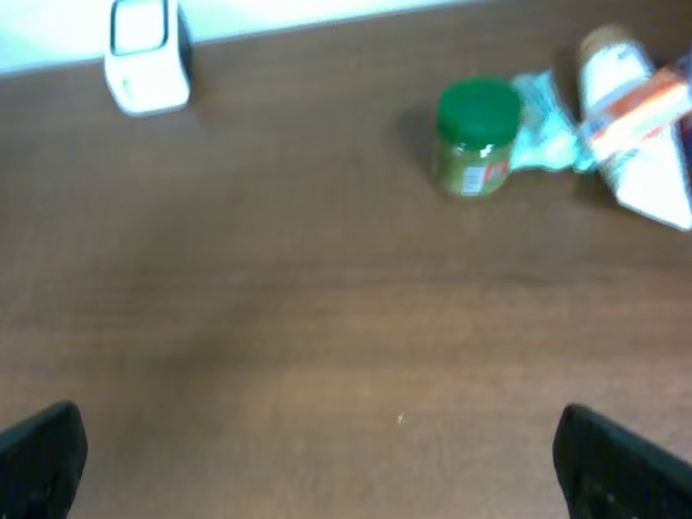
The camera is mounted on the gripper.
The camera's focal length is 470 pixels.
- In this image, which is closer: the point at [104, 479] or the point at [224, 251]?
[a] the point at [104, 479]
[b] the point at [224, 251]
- a
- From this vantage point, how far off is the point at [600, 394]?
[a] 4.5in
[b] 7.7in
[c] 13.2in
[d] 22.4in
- c
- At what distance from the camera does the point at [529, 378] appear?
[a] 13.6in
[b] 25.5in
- a
